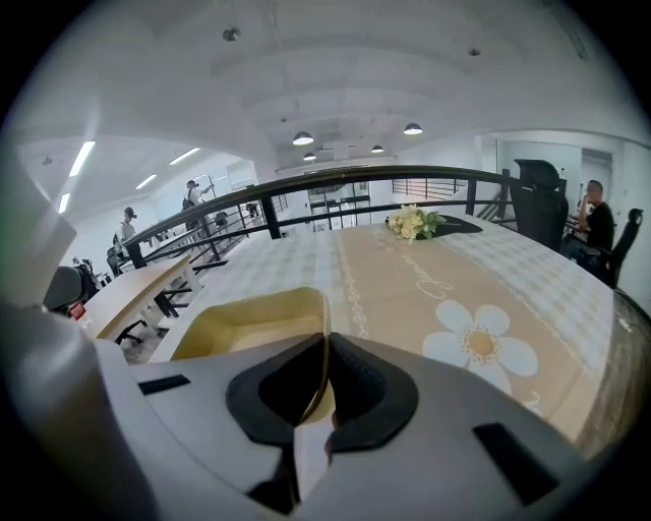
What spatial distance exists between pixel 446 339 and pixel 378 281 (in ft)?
0.539

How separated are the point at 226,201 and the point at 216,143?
289.3cm

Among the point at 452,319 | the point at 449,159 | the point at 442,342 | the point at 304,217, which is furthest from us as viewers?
the point at 449,159

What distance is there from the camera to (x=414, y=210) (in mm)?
455

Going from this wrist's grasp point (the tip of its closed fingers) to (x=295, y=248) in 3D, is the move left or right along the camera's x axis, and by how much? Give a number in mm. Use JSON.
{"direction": "left", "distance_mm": 108}

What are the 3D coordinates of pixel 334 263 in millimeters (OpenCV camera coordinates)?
(14, 10, 397)

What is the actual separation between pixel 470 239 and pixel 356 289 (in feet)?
1.528

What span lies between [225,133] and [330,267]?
158.17 inches

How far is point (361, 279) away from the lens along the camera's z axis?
0.321m

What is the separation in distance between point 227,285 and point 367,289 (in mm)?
358

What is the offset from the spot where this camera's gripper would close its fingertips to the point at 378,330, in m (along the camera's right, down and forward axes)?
(0.080, 0.050, 0.099)

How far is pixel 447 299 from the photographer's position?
0.228 metres

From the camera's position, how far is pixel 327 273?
360 mm

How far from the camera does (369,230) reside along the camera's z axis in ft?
1.968

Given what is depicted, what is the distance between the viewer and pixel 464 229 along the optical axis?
1.580 ft

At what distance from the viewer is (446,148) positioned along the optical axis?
11.896 ft

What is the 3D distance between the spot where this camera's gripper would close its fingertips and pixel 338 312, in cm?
14.7

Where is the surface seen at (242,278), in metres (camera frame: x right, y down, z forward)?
(-0.238, 0.053, 0.389)

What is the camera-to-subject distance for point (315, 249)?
0.494 m

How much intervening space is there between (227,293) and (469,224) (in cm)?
88.5

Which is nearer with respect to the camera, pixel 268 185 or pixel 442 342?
pixel 442 342

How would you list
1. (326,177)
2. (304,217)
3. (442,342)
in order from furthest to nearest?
(304,217)
(326,177)
(442,342)

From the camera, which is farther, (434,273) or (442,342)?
(434,273)

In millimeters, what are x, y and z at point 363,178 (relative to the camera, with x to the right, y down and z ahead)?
(189, -437, 767)

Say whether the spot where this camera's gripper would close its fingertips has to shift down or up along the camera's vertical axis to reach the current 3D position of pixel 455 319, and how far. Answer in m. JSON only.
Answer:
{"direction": "down", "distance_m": 0.041}

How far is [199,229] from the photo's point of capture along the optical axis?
6.421 feet
